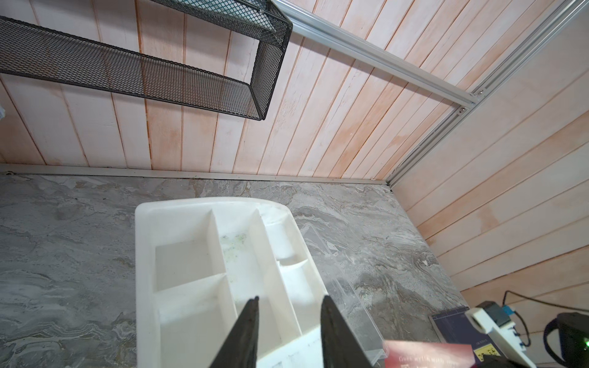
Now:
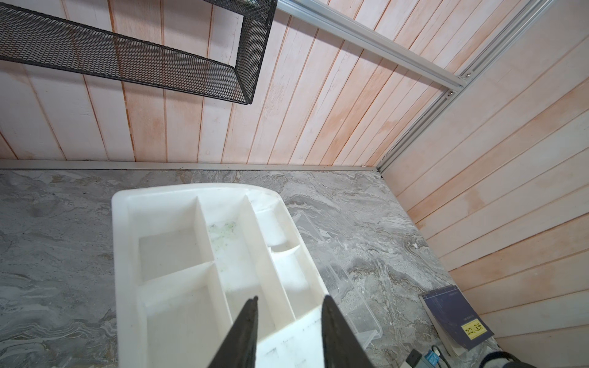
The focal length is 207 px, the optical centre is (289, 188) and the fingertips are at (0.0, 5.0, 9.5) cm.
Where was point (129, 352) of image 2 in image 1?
[146, 358]
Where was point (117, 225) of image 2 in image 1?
[139, 235]
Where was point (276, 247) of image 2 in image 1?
[285, 260]
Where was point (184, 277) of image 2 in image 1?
[197, 287]
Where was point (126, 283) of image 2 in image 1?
[145, 291]
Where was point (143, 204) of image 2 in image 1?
[162, 216]
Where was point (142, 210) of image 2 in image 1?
[161, 221]
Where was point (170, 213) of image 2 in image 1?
[186, 224]
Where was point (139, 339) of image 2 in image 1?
[155, 345]
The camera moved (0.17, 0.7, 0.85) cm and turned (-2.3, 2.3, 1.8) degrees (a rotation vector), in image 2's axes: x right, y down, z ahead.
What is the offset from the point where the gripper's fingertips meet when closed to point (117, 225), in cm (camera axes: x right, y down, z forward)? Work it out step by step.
Match in image 1: (139, 235)
Lens distortion: small
Without the rotation = (139, 235) rotated by (2.3, -2.3, -1.8) degrees = (129, 233)
Parallax in x = 129 - 117 = 12 px
Pixels from centre = 129 - 289 = -160 px
Depth = (focal length · move right - pixels from centre · move ahead) / parallax = (207 · 0.17 - (-160) · 0.85) / 12 = (35.19 - (-136)) / 12 = 171.19 / 12 = 14.3 cm
Right of the camera = (x - centre x) · depth / focal length = (117 - 289) · 14.3 / 207 = -11.9 cm
Down from the camera = (y - centre y) · depth / focal length = (225 - 188) · 14.3 / 207 = 2.6 cm
From the fingertips = (right, down, depth) - fingertips = (-11.9, 2.6, 14.3) - (0.0, 5.0, 9.5) = (-11.9, -2.4, 4.8) cm
Between the fingers? no
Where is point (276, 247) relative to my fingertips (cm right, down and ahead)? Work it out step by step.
Match in image 1: (285, 260)
Lens distortion: small
Without the rotation = (285, 260) rotated by (2.3, -2.3, -1.8) degrees = (279, 251)
Parallax in y = 251 - 247 = 4 px, too small to triangulate
Estimated depth ≈ 24.1 cm
Right of the camera ≈ -1.5 cm
Down from the camera ≈ 6.4 cm
From the fingertips = (right, down, depth) - fingertips = (-1.5, 6.4, 24.1) - (0.0, 5.0, 9.5) = (-1.5, 1.4, 14.6) cm
Between the fingers? no
